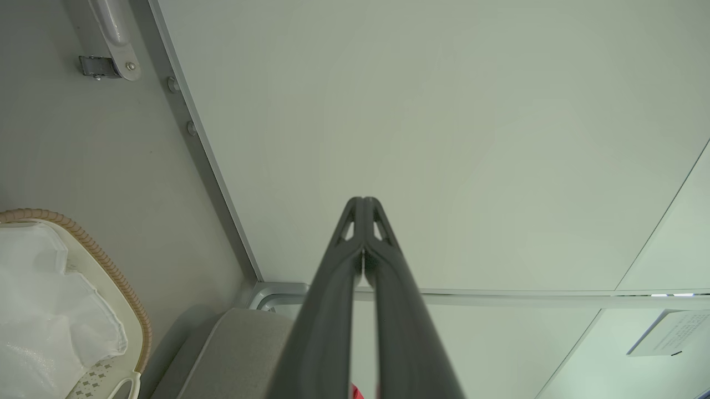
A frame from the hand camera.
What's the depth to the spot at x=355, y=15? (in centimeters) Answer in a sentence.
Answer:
In camera coordinates, the spot at x=355, y=15 has a depth of 48.0cm.
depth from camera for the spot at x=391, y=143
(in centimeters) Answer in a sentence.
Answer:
The camera sees the spot at x=391, y=143 at a depth of 60.8cm.
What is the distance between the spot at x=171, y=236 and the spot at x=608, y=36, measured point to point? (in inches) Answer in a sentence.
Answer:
As the crow flies, the spot at x=171, y=236 to the spot at x=608, y=36 is 38.3in.
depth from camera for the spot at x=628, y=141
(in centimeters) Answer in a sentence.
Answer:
The spot at x=628, y=141 is at a depth of 52.9cm.
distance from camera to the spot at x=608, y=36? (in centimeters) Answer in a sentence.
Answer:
The distance between the lens and the spot at x=608, y=36 is 44.0cm.
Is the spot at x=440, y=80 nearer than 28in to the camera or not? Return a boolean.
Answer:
True
